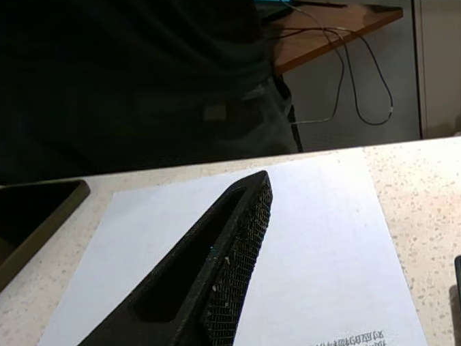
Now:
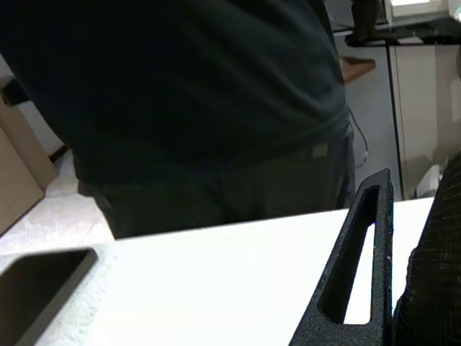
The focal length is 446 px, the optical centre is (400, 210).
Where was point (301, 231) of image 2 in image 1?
[329, 167]
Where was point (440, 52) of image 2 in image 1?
out of view
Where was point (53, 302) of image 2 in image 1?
[33, 237]
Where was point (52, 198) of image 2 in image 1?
hidden
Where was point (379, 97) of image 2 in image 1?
[402, 57]
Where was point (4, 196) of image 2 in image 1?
hidden
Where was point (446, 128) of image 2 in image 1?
out of view
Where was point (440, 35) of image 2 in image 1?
out of view
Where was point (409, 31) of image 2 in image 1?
out of view
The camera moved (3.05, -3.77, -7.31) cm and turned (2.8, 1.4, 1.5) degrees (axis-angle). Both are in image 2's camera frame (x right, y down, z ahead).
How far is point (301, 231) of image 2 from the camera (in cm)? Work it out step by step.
In image 1: (329, 167)
Lens distortion: small
Corrected for the turn = (329, 167) rotated by (-2.8, -1.4, -1.5) degrees = (317, 191)
Disparity in y = 191 − 231 = -40 px
Pixels from centre = 191 − 210 = -19 px
Depth = (focal length × move down − pixels from centre × move ahead) ÷ disparity = (446 × (-3.77) − (-19) × (-7.31)) ÷ (-40) = (-1681.42 − 138.89) ÷ (-40) = -1820.31 ÷ (-40) = 45.5 cm
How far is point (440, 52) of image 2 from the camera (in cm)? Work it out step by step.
In image 1: out of view, so can't triangulate
Depth ≈ 158.2 cm
